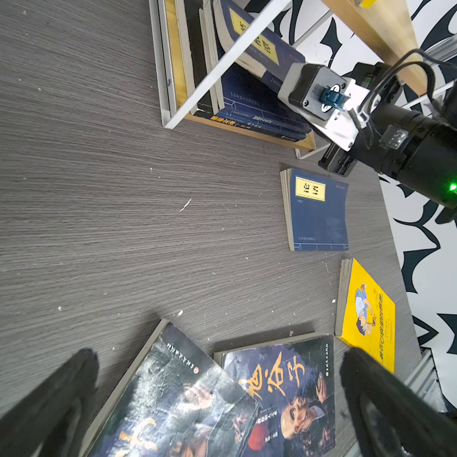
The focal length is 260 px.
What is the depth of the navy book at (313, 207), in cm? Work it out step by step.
True size ~ 13.0 cm
Opposite edges: (313, 173), (315, 249)
Size in pixels = sqrt((315 - 313)**2 + (249 - 173)**2) = 76 px
Distance from the camera = focal length * true size / size in pixels = 260 * 13.0 / 76 = 44.5 cm
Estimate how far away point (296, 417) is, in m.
0.335
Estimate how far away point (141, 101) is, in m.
0.303
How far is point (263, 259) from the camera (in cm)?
37.9
